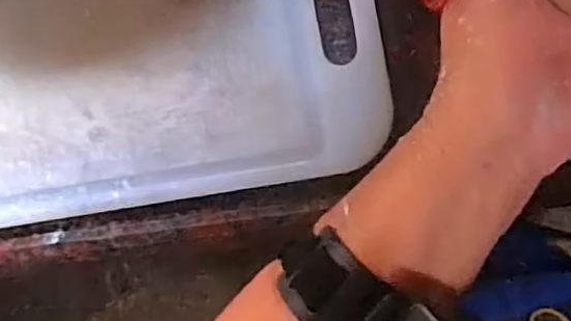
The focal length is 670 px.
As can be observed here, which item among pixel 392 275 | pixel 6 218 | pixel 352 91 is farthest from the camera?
pixel 6 218

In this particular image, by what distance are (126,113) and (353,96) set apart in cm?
14.9

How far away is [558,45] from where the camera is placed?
0.301m

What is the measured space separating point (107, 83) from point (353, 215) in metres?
0.222

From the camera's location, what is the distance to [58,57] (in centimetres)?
44.8

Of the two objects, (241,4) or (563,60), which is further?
(241,4)

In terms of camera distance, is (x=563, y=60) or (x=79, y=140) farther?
(x=79, y=140)

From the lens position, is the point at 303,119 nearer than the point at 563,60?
No

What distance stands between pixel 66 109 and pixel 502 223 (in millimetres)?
292

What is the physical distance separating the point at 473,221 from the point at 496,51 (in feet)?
0.240

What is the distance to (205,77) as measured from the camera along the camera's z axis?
1.420 ft

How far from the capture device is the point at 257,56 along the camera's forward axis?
1.395 feet

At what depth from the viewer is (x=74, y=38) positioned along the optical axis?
1.457 feet

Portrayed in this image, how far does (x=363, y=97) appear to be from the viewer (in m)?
0.423

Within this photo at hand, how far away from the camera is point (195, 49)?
43.0cm

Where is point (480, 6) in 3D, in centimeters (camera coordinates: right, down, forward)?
(8.4, -6.6, 28.1)

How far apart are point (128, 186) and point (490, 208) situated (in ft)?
0.809

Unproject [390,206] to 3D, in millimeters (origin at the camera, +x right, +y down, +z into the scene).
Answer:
(45, 19, 287)

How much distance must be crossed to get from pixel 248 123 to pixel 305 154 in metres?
0.042

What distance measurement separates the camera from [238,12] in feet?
1.391

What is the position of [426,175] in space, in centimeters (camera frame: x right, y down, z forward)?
(6.0, 0.6, 28.6)

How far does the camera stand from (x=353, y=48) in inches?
16.71

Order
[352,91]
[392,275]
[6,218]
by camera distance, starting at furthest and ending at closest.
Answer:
[6,218]
[352,91]
[392,275]
